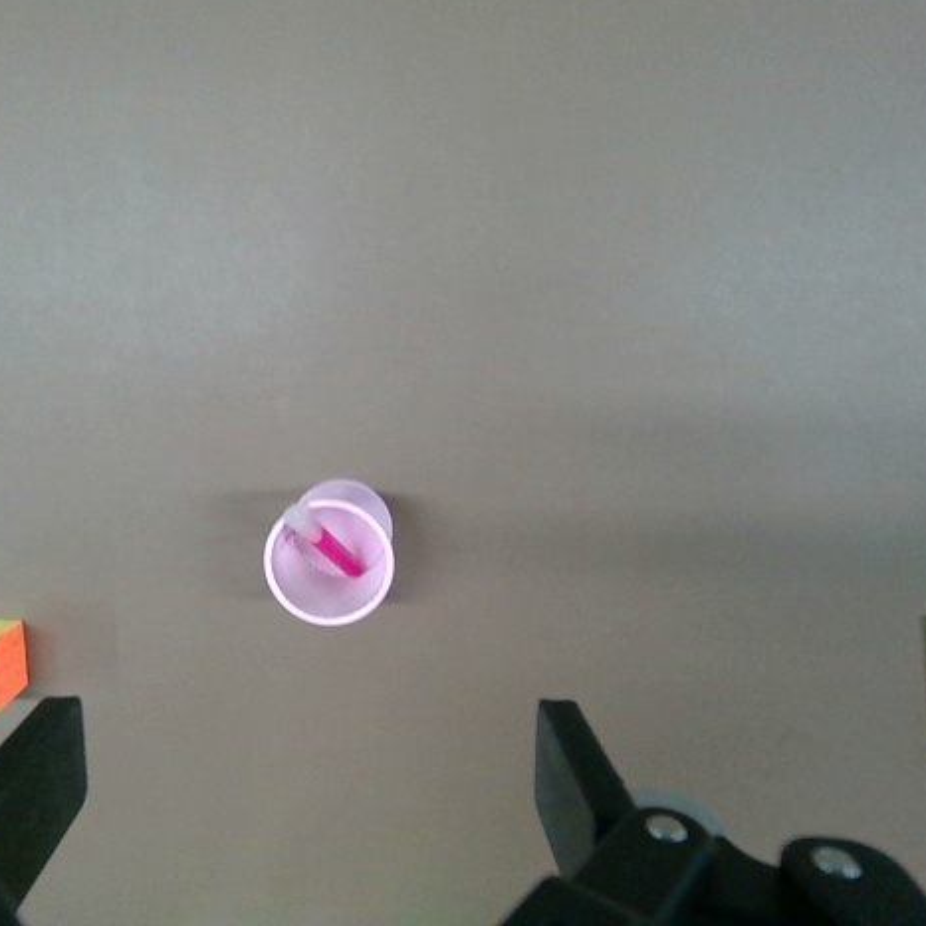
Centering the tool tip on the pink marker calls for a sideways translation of 3.3 cm to the left.
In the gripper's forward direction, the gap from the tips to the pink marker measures 37.8 cm.
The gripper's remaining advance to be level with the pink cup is 42.0 cm.
